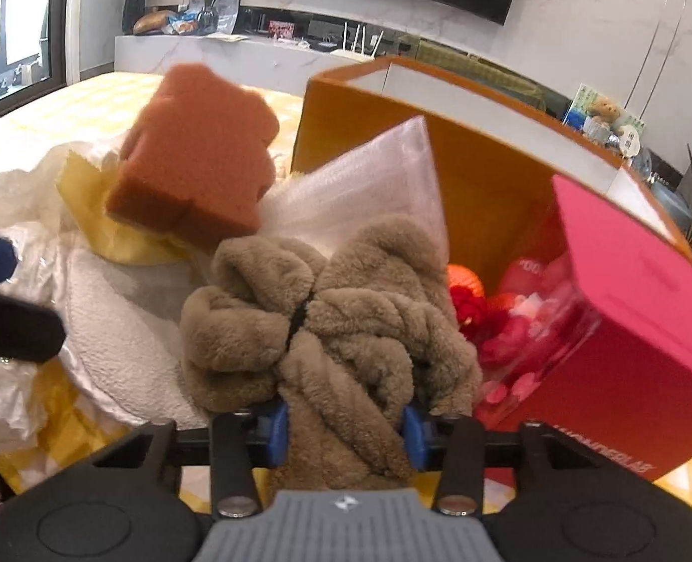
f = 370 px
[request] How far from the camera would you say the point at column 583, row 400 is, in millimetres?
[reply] approx. 115 mm
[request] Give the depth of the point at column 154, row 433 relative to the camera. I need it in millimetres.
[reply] approx. 79 mm
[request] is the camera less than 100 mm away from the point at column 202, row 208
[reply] no
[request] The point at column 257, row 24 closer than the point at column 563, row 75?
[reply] no
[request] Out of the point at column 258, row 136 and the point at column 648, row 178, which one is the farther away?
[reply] the point at column 648, row 178
